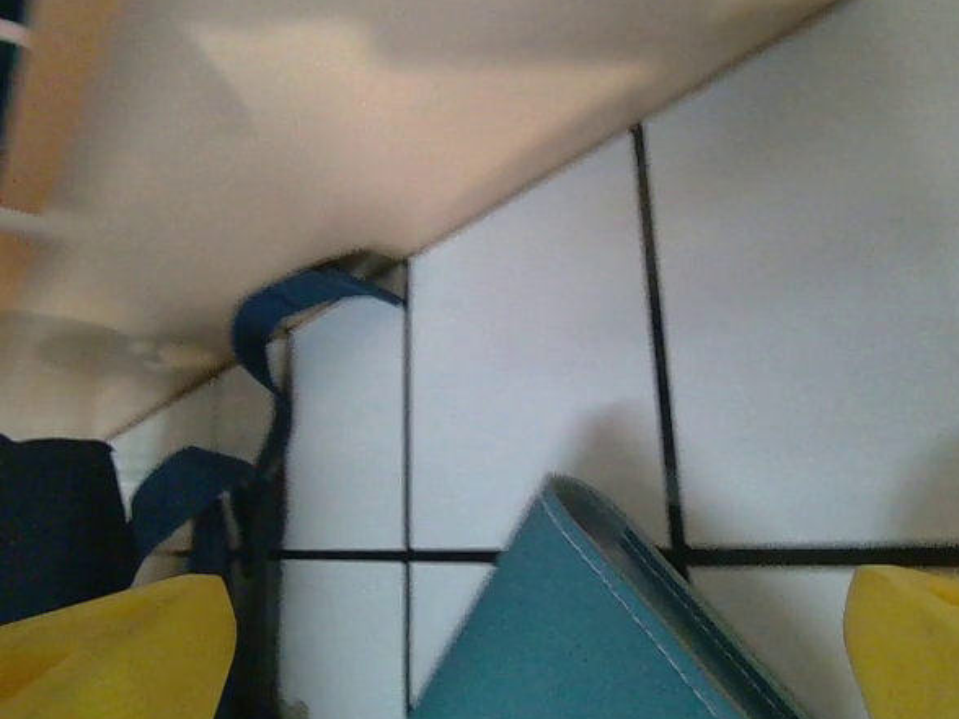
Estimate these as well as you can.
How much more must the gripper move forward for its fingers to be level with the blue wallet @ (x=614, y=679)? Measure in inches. 0.4 in
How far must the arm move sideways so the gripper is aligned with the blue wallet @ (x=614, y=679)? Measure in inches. 0.6 in to the right
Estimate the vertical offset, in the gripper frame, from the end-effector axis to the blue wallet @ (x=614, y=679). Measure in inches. 1.1 in down
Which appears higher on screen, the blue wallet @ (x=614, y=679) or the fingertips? the fingertips
